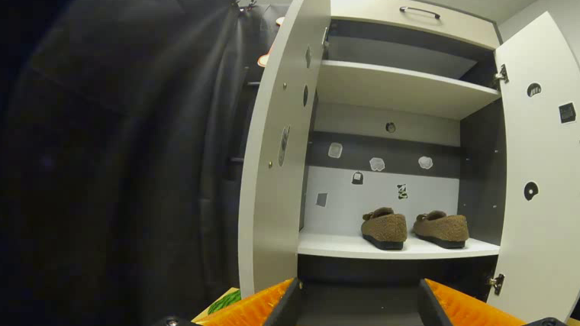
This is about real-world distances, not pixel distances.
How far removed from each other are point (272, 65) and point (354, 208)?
22.34 inches

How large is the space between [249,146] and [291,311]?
0.502 feet

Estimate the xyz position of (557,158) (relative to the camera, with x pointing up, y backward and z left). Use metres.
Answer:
(0.020, -0.219, -0.431)

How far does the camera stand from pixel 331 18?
52.0cm

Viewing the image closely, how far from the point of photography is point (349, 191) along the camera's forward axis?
0.694 m

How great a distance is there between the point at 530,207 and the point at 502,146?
19.4 centimetres

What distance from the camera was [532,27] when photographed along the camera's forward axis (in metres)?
0.246

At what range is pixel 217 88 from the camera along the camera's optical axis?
824 millimetres

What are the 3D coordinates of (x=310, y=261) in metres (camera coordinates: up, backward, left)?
(-0.338, -0.689, -0.049)

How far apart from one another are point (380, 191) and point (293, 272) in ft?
1.335

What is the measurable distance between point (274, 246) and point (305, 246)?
7.31 inches

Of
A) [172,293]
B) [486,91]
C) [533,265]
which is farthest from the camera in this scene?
[172,293]

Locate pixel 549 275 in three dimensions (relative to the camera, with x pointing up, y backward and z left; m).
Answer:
(-0.212, -0.178, -0.399)

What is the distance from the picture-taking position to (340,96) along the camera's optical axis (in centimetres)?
67.1

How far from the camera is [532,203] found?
27.3 cm

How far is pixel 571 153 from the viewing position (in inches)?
7.29

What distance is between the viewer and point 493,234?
392 millimetres

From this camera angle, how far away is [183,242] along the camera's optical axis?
667 mm

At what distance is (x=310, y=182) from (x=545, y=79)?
0.677 meters

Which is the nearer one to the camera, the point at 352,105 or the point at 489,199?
the point at 489,199

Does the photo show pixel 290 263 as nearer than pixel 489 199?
Yes

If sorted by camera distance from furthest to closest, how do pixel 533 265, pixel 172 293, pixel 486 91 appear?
pixel 172 293
pixel 486 91
pixel 533 265

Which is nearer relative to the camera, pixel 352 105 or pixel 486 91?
pixel 486 91
